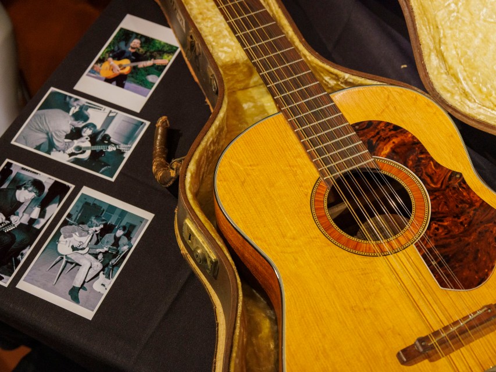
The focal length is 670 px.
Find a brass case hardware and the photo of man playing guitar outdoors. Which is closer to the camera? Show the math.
Brass case hardware: at (200, 249), depth ~ 78.9 cm
Photo of man playing guitar outdoors: at (133, 61), depth ~ 100.8 cm
Comparison: 78.9 < 100.8
Closer: brass case hardware
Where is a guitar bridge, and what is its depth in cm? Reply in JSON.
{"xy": [453, 334], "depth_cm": 68.4}
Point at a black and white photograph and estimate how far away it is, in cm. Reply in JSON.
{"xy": [81, 133], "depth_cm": 95.3}
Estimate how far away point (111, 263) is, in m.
0.873
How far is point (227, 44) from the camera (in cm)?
91.9
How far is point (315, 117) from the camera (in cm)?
81.6
